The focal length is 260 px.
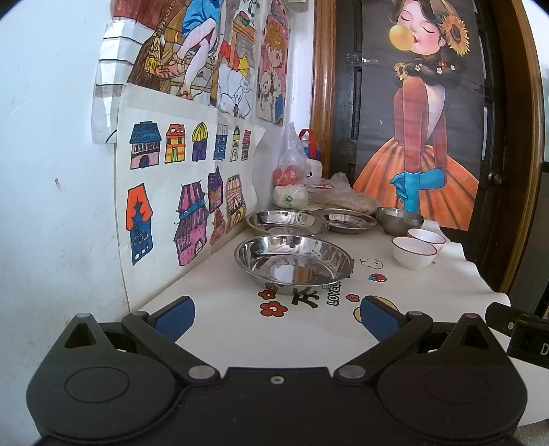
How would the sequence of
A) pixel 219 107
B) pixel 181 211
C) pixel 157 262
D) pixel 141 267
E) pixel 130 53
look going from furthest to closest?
pixel 219 107, pixel 181 211, pixel 157 262, pixel 141 267, pixel 130 53

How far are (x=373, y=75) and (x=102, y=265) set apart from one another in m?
1.13

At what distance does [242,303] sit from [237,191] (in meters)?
0.26

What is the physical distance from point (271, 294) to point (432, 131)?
1.02 meters

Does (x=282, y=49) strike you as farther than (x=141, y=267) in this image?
Yes

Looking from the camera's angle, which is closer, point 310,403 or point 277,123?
point 310,403

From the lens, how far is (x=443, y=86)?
799 millimetres

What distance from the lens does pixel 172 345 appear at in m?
0.07

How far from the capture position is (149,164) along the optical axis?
0.24m

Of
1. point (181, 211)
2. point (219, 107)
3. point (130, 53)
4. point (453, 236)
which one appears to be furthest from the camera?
point (453, 236)

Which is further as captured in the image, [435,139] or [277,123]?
[435,139]

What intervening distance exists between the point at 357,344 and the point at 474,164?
1.12 m

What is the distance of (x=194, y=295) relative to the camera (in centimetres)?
29.7

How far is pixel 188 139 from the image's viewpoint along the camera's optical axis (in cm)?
30.1

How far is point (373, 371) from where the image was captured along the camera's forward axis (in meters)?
0.06

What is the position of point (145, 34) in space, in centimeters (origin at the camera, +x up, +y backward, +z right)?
(20.3, -17.1, -13.1)

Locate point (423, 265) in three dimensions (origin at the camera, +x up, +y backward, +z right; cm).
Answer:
(-4.9, -39.3, 25.6)

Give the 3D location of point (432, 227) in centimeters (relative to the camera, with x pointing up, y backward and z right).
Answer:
(2.7, -66.5, 46.3)

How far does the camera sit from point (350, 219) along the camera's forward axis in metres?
0.63

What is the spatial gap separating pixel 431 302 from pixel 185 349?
31.7 centimetres

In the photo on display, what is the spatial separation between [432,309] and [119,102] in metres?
0.43

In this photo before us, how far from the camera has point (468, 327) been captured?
0.07 m

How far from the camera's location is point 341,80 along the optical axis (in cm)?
91.3
